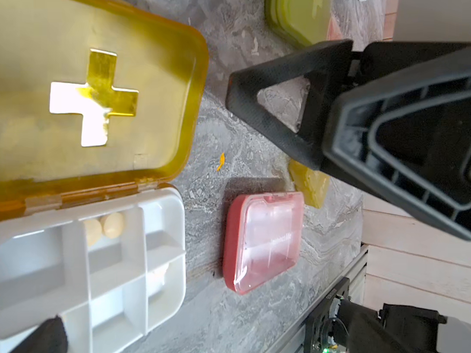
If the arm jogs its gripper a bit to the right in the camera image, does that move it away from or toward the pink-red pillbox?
Toward
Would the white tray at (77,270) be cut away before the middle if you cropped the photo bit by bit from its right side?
No
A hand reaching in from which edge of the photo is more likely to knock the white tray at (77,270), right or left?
Left
